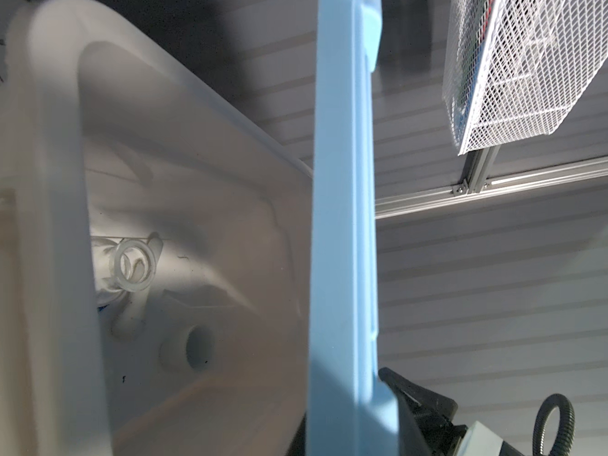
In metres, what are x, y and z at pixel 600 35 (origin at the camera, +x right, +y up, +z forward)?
(0.224, 0.137, 0.202)

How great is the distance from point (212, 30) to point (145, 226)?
21.1cm

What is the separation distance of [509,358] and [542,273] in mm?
191

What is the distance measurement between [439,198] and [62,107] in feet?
2.406

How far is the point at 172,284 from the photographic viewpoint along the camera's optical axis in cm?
37.3

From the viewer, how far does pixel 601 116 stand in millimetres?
476

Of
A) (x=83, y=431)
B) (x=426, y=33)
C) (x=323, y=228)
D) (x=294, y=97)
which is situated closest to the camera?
(x=323, y=228)

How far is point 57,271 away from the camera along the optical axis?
10.1 centimetres

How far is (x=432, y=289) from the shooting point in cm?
68.5

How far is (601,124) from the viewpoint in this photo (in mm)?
498

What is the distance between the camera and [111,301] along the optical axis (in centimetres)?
30.2

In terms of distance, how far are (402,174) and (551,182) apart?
0.362 m

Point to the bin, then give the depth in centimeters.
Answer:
(48, 246), 10.1 centimeters

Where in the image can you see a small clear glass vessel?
[132,266]

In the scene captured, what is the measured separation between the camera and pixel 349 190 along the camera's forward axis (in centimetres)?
7.5

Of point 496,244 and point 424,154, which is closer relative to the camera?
point 424,154

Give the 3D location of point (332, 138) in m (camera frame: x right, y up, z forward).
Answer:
(0.008, 0.021, 0.080)

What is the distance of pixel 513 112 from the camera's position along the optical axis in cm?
27.8

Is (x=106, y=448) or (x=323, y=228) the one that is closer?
(x=323, y=228)
